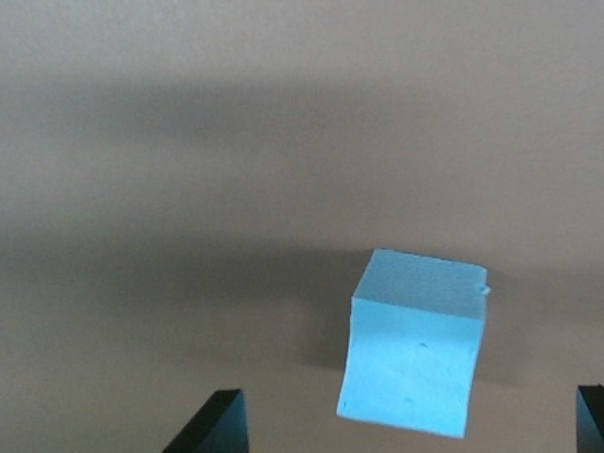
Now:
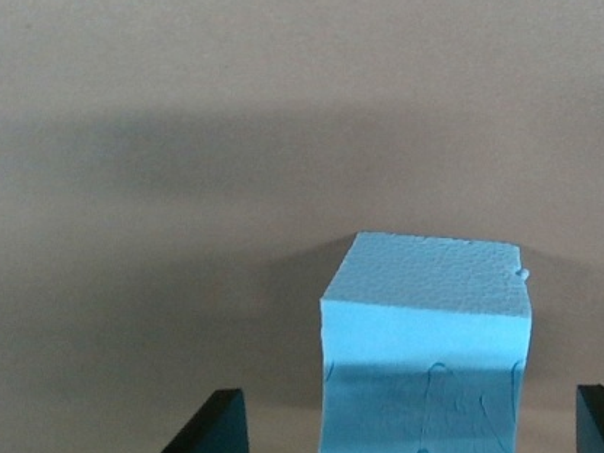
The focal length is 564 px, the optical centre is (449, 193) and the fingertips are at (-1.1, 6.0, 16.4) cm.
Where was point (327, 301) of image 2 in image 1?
[356, 298]
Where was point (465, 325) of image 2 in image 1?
[441, 322]
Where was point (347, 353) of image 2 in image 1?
[367, 330]
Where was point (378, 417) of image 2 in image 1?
[384, 370]
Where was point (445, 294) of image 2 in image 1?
[431, 300]
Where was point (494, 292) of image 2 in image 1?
[463, 301]
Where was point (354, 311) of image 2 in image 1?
[372, 306]
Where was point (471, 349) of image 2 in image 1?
[444, 336]
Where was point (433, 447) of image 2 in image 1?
[415, 397]
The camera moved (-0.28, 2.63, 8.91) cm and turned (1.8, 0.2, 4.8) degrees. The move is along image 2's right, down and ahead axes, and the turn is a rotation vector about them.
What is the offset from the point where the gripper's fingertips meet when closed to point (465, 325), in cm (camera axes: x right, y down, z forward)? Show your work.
Same point in image 1: (441, 322)
Lens distortion: small, but the shift is too small to rely on once the turn is undone
Estimated depth ≈ 14.8 cm
Right of the camera = (x - centre x) × depth / focal length = (465 - 449) × 14.8 / 564 = 0.4 cm
Down from the camera = (y - centre y) × depth / focal length = (325 - 193) × 14.8 / 564 = 3.5 cm
From the fingertips = (right, down, depth) - fingertips = (0.4, 3.5, 14.8) - (-1.1, 6.0, 16.4) = (1.5, -2.5, -1.6) cm
Between the fingers? no
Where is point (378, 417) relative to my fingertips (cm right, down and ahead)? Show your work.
Same point in image 1: (384, 370)
Lens distortion: small, but the shift is too small to rely on once the turn is undone
Estimated depth ≈ 15.2 cm
Right of the camera = (x - centre x) × depth / focal length = (378 - 449) × 15.2 / 564 = -1.9 cm
Down from the camera = (y - centre y) × depth / focal length = (417 - 193) × 15.2 / 564 = 6.0 cm
From the fingertips = (right, down, depth) - fingertips = (-1.9, 6.0, 15.2) - (-1.1, 6.0, 16.4) = (-0.8, 0.0, -1.2) cm
Between the fingers? yes
